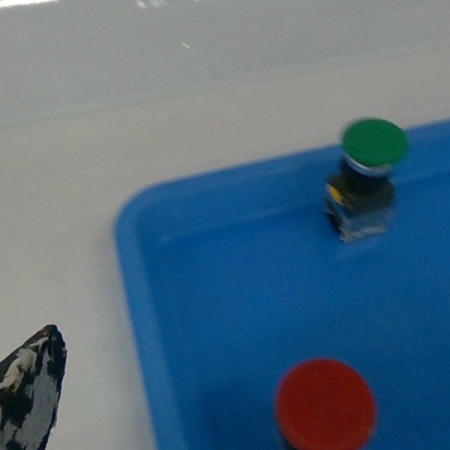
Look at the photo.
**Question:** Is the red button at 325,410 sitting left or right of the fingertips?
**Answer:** right

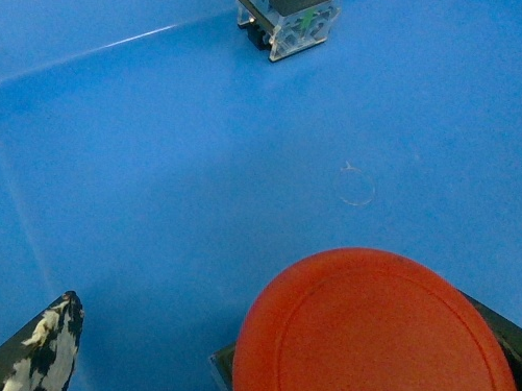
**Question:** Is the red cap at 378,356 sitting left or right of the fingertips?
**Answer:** right

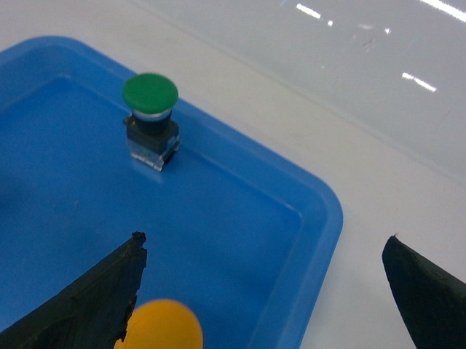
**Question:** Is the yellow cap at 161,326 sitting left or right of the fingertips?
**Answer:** left

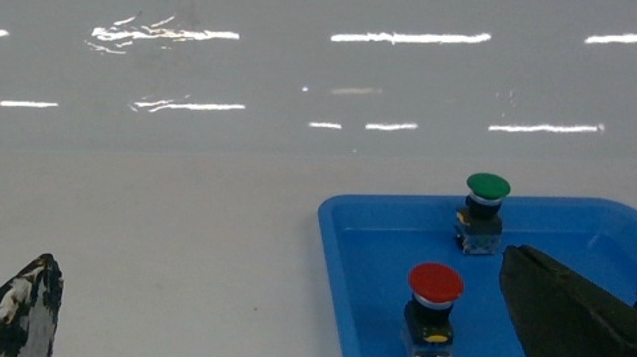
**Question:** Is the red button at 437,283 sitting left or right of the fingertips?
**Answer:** right

